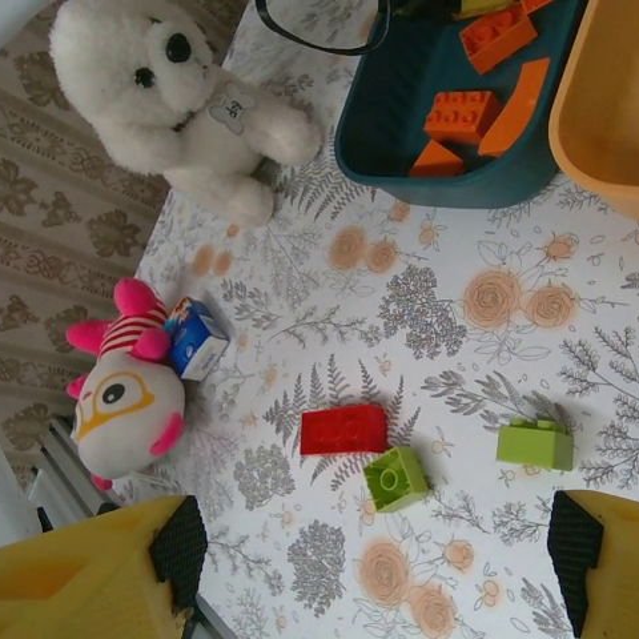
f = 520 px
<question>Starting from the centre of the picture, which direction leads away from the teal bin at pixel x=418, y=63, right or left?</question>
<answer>left</answer>
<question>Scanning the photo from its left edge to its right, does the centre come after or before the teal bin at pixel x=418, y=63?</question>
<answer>before</answer>
